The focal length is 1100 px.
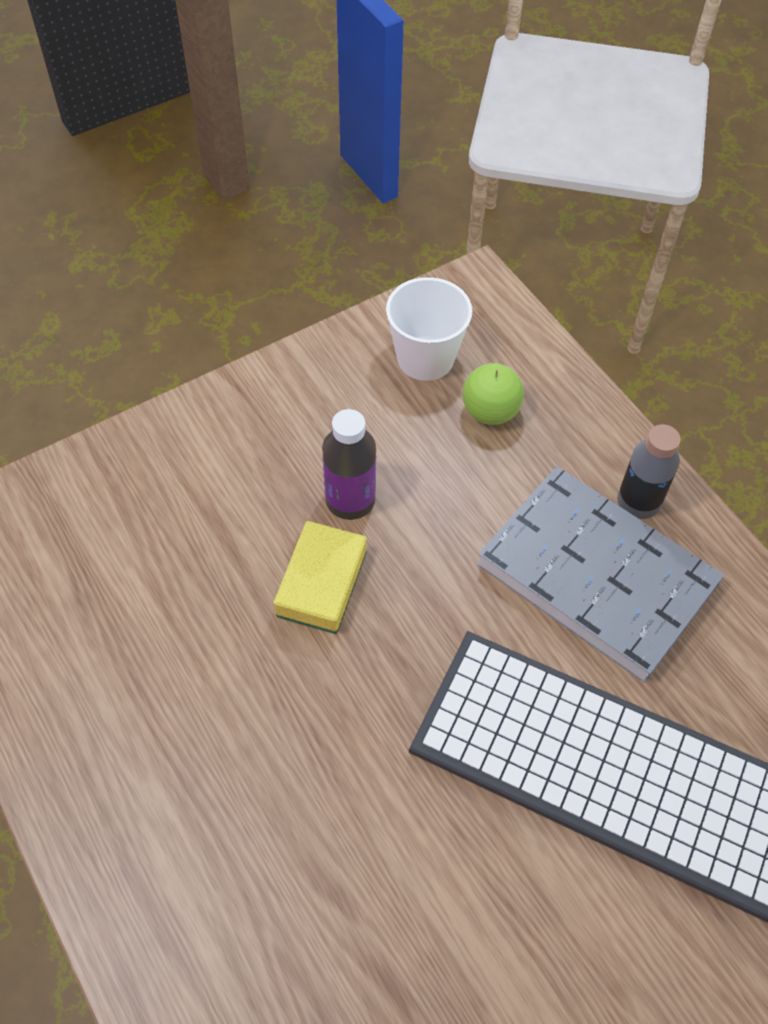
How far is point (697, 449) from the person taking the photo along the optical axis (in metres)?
2.29

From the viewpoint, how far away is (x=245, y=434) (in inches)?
46.07

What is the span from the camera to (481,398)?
1.14 metres

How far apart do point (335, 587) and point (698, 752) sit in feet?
1.19

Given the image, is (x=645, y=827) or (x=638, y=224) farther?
(x=638, y=224)

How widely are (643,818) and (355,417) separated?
0.44 m

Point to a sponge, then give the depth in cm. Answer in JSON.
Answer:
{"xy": [320, 577], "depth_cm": 104.6}

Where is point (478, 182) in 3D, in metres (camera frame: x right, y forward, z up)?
(0.182, 2.112, 0.635)

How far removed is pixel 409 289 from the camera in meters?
1.18

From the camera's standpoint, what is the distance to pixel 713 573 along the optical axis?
1.06 m

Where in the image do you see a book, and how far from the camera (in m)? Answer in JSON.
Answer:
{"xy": [600, 572], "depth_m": 1.063}

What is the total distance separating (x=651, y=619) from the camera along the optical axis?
103.7 centimetres

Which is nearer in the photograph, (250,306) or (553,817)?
(553,817)

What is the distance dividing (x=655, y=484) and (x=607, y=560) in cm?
8.7

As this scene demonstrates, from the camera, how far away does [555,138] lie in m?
2.11

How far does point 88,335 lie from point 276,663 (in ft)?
5.25

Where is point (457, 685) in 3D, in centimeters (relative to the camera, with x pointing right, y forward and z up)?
(6.7, 100.5, -15.9)

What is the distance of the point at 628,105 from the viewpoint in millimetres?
2165

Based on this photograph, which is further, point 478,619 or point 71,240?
point 71,240
